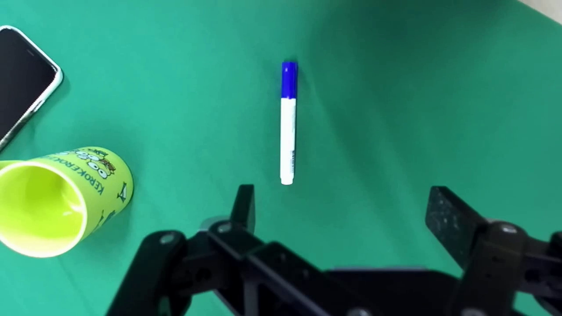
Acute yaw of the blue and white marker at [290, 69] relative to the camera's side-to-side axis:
89 degrees
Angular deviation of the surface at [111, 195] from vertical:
1 degree
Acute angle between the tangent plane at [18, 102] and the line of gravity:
89 degrees
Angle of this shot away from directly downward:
11 degrees
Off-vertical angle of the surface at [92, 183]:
0 degrees
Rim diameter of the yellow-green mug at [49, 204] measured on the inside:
8.2 centimeters
